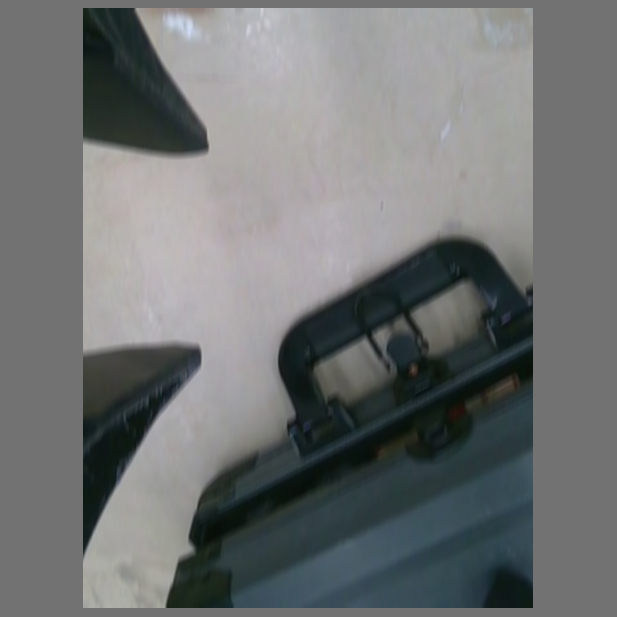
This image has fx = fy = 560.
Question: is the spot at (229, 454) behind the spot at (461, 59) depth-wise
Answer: Yep.

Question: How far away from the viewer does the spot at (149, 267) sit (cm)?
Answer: Roughly 34.0cm.

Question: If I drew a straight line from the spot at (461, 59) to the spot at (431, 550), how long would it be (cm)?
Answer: Roughly 25.0cm.

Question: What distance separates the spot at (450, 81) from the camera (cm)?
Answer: Roughly 30.4cm.

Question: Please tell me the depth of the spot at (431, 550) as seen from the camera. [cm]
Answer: Roughly 25.7cm.

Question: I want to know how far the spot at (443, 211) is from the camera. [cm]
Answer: Roughly 32.2cm.

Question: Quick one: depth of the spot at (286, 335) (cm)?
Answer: Roughly 33.3cm.

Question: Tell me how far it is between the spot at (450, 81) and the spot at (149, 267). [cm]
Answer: Roughly 20.6cm.

